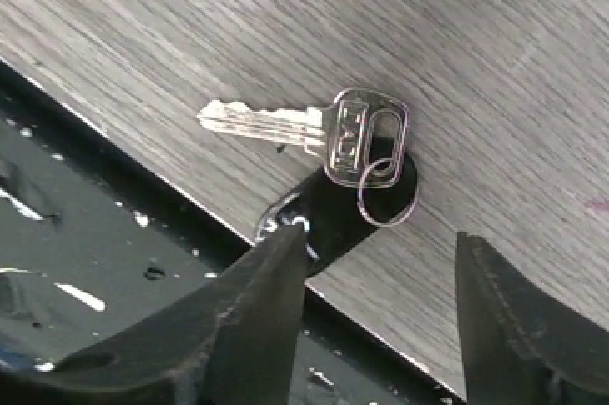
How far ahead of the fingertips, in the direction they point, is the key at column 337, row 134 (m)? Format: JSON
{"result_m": 0.030}
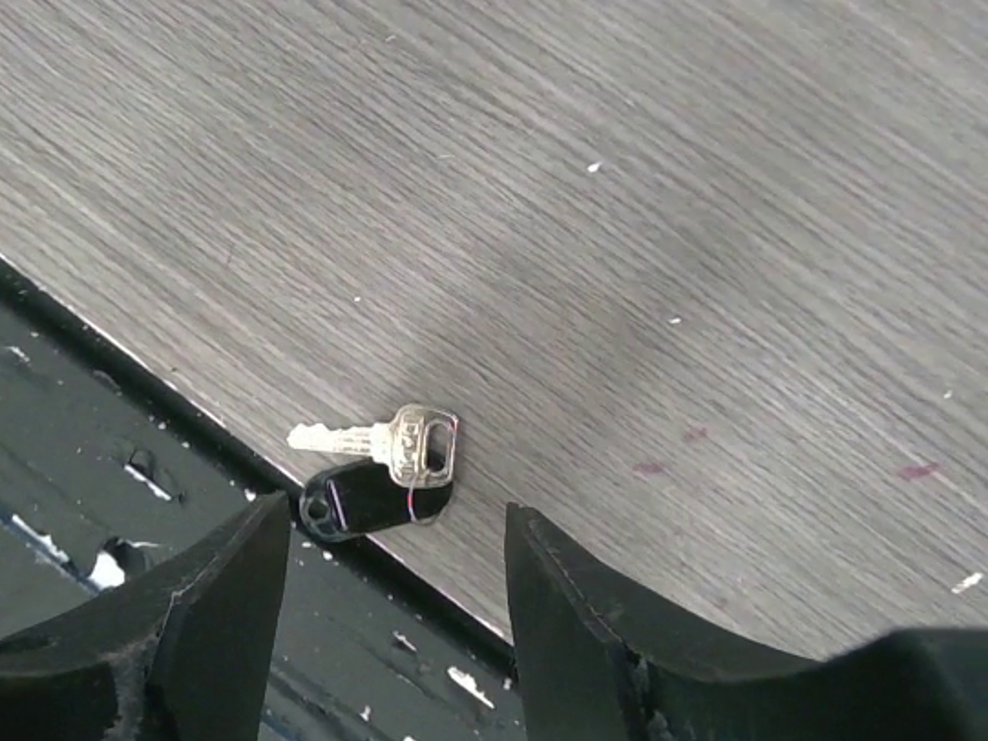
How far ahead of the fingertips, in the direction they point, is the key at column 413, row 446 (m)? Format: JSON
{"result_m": 0.054}
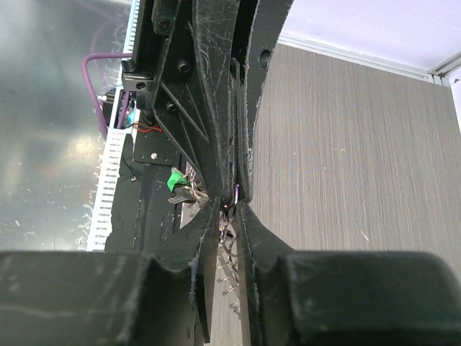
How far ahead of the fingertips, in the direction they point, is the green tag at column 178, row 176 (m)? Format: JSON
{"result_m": 0.058}
